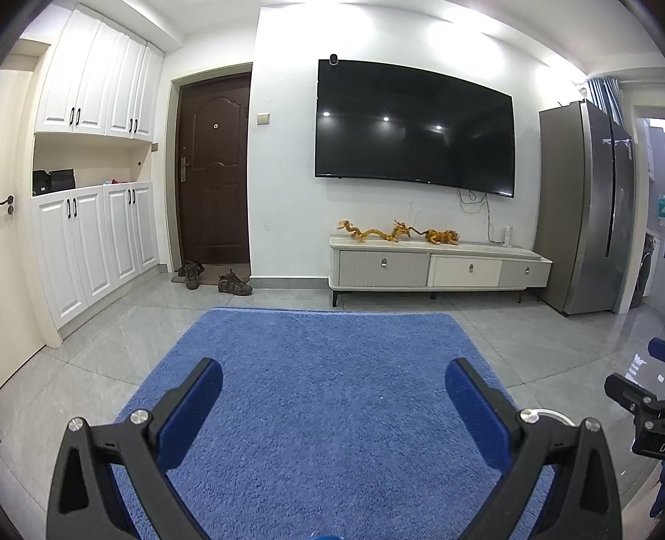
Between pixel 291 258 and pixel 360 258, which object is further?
pixel 291 258

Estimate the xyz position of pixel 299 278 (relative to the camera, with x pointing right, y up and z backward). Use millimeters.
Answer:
(-247, -66, -1980)

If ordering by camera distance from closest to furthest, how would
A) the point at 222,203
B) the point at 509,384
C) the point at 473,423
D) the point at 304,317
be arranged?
the point at 473,423 < the point at 304,317 < the point at 509,384 < the point at 222,203

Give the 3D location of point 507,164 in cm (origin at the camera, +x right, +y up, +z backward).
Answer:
(135.6, 84.1, -163.5)

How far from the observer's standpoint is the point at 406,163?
1.662m

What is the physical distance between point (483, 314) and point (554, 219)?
1094 millimetres

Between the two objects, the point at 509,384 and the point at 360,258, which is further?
the point at 360,258

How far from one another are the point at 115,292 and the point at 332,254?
1777 mm

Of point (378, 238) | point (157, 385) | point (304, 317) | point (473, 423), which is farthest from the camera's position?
point (378, 238)

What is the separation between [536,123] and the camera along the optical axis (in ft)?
5.143

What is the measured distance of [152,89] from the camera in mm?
1683

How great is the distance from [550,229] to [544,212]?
0.162m

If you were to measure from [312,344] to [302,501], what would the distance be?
0.310 m

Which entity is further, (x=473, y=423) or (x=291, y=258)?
(x=291, y=258)

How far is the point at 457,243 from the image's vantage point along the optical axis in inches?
69.20

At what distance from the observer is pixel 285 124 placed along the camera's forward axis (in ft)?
5.364

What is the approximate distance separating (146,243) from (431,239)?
2473 mm

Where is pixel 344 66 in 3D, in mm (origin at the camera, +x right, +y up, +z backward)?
(77, 1394, -1435)

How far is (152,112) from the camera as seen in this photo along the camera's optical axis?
1797 millimetres

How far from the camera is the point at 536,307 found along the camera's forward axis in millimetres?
1665

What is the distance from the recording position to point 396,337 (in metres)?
0.515

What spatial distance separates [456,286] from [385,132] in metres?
1.151

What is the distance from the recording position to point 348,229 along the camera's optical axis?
170.1 centimetres
